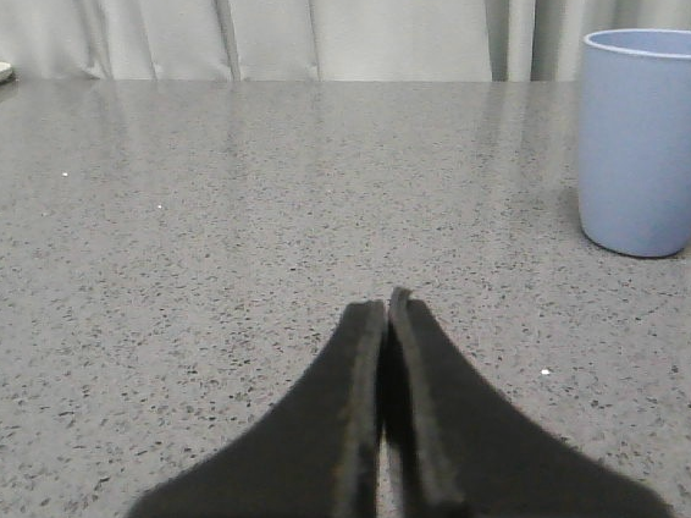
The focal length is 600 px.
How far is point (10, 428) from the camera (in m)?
0.20
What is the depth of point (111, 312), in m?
0.27
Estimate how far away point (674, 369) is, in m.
0.23
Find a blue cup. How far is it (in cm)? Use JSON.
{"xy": [663, 141], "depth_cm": 27.2}
